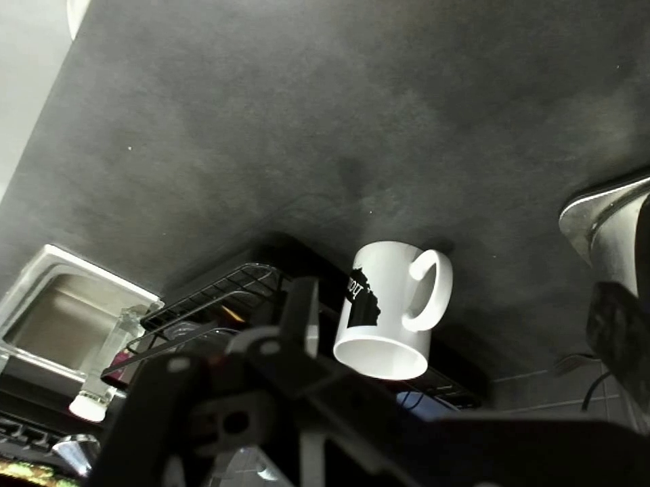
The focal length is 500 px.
The picture puts the spot at pixel (x=250, y=356) at a depth of 4.4 inches.
The estimated distance from the white mug at (x=391, y=290) to the steel kettle at (x=614, y=237) is 7.3 inches.
Comparing how far the spot at pixel (x=585, y=372) and the white mug at (x=391, y=290) are from the camera, the farther is the spot at pixel (x=585, y=372).
The camera sees the spot at pixel (x=281, y=53) at a depth of 13.4 inches.
Between the spot at pixel (x=280, y=270) and the spot at pixel (x=585, y=372), the distance is 15.1 inches.
The distance from the camera to the spot at pixel (x=280, y=270) is 18.9 inches.
